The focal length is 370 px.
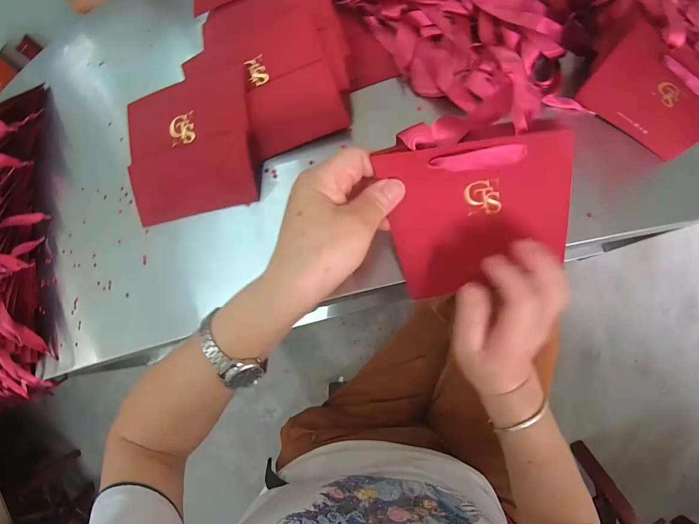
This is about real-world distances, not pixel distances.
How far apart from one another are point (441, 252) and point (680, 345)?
143.1cm

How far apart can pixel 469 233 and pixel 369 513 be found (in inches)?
9.81

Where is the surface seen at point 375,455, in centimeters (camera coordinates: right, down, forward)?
(2.4, 20.0, 34.2)

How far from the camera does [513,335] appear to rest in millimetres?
235

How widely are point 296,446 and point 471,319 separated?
0.994ft

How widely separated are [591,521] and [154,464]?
39.4 centimetres

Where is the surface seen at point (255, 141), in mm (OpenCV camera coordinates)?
(-89, -114, 321)

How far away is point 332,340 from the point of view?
1.062 m

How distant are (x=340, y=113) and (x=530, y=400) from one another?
1.014 feet

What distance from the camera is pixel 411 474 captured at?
314 mm

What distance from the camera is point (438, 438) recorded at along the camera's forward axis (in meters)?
0.393

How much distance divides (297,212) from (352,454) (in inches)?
10.43

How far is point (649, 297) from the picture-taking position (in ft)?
3.197

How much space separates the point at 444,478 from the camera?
0.318m

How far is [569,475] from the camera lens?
24.6cm

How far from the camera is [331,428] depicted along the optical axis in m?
0.412

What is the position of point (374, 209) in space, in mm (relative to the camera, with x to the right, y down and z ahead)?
(15, -34, 235)

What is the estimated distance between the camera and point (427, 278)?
299mm
